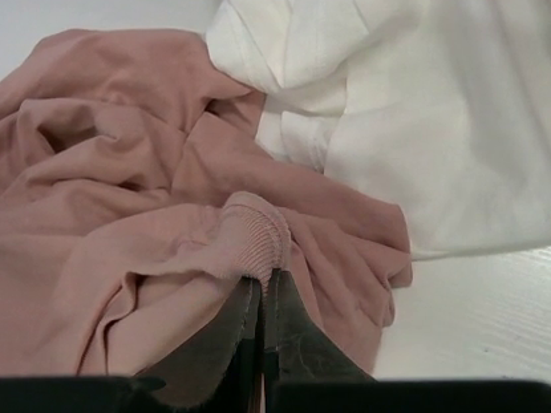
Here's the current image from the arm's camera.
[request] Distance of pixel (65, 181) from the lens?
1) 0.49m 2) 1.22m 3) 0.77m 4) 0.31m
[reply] 4)
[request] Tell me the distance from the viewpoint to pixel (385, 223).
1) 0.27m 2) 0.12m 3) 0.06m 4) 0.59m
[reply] 1)
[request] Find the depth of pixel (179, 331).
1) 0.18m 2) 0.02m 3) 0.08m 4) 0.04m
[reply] 1)
